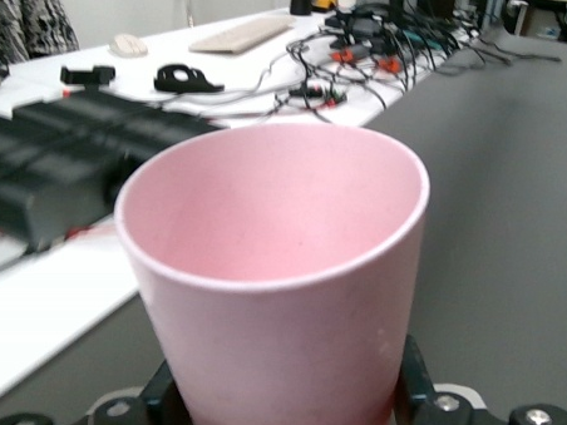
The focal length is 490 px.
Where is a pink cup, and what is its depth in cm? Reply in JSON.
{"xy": [270, 237], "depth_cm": 14.8}
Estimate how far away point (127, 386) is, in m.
0.32
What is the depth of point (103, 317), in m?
0.37
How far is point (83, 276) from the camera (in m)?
0.42
